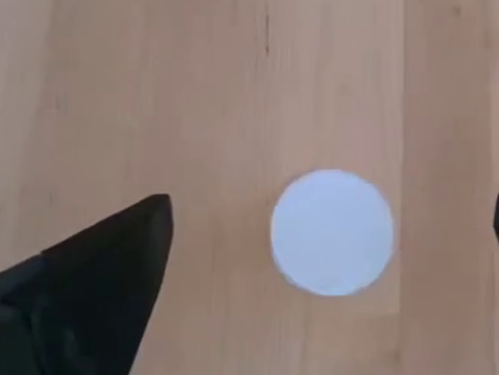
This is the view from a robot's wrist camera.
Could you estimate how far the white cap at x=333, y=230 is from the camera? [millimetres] 162
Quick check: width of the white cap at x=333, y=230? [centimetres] 4.5
